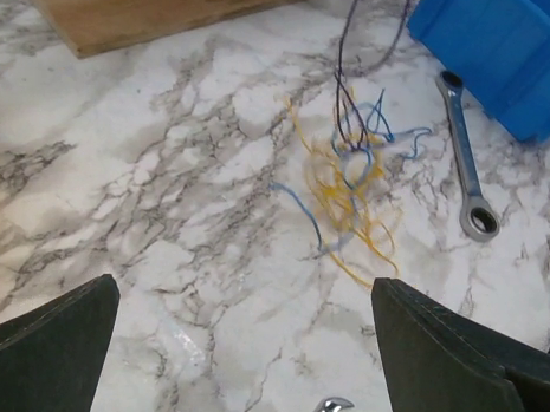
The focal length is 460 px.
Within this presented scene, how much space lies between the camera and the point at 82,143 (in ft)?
1.16

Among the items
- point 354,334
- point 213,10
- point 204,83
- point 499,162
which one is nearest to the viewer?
point 354,334

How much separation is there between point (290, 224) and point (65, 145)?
18.2 cm

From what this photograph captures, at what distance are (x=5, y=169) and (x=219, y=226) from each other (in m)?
0.16

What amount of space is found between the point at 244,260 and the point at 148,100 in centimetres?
16.5

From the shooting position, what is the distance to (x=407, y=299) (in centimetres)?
12.4

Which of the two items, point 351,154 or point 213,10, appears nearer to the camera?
point 351,154

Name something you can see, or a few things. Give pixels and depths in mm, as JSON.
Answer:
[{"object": "blue bin", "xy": [524, 40], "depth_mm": 490}]

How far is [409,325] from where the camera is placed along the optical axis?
0.11m

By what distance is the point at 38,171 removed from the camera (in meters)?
0.33

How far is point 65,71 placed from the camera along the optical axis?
388 mm

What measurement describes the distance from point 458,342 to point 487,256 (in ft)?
1.20

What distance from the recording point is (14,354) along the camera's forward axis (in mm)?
84

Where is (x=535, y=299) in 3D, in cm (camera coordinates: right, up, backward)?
(23.3, -8.4, -41.2)

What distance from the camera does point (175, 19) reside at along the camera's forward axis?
45.1 cm

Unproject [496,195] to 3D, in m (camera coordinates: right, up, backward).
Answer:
(0.225, 0.010, -0.474)

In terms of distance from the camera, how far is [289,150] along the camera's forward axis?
1.372 ft

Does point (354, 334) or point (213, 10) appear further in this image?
point (213, 10)
